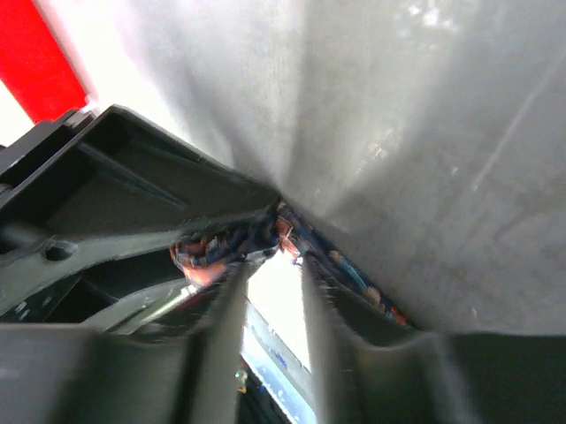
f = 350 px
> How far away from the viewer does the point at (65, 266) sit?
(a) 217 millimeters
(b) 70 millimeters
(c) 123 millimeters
c
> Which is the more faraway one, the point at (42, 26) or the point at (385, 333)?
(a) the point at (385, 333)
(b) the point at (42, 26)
b
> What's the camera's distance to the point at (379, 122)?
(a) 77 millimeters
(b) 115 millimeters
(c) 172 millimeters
a
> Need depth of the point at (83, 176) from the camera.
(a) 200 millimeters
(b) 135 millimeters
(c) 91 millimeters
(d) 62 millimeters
b
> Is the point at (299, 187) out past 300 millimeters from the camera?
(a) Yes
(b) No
b
